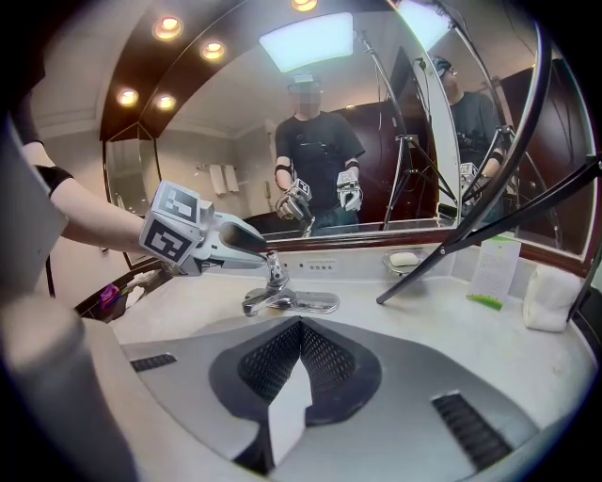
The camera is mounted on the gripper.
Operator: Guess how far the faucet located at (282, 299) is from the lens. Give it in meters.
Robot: approximately 0.321 meters
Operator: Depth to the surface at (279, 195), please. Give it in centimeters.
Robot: approximately 190.1 centimeters
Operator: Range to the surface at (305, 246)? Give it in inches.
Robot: approximately 14.8 inches
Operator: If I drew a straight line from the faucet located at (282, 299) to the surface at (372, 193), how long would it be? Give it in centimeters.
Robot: approximately 130.6 centimeters
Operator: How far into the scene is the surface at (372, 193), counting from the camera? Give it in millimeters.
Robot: approximately 1231 millimeters
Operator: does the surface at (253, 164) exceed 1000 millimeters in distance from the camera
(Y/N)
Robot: Y
